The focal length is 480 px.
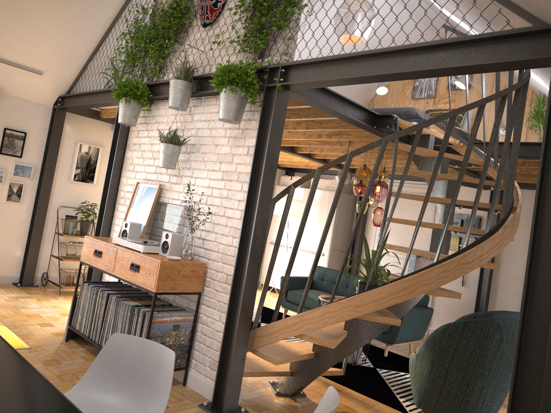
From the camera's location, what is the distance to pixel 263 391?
152 inches

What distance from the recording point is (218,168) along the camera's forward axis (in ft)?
12.8

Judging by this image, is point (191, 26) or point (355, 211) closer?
point (191, 26)

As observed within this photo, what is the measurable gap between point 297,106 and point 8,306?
12.3ft

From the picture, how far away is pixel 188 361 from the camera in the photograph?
12.2 feet

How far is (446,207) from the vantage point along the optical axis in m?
3.97

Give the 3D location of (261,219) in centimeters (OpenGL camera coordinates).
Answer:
(-10, -24, -341)

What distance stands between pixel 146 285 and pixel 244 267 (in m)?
0.75

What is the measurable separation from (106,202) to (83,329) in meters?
1.34

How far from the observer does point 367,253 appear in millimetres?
3348

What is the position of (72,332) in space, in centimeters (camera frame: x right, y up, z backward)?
(-185, -133, -435)

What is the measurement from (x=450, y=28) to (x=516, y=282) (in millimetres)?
3639

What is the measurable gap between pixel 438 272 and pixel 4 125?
546 cm

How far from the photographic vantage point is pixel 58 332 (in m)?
4.52

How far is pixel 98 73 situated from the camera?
618cm

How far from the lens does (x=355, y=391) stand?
4218 mm

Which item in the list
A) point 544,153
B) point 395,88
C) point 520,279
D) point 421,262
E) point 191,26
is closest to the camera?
point 544,153

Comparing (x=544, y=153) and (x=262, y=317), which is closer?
(x=544, y=153)

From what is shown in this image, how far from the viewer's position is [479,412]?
3689 millimetres

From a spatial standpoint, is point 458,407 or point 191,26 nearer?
point 458,407

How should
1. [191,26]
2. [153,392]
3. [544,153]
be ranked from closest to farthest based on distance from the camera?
1. [153,392]
2. [544,153]
3. [191,26]

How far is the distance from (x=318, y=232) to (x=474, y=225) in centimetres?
254

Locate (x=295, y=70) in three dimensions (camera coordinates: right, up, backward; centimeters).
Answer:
(14, 83, -341)
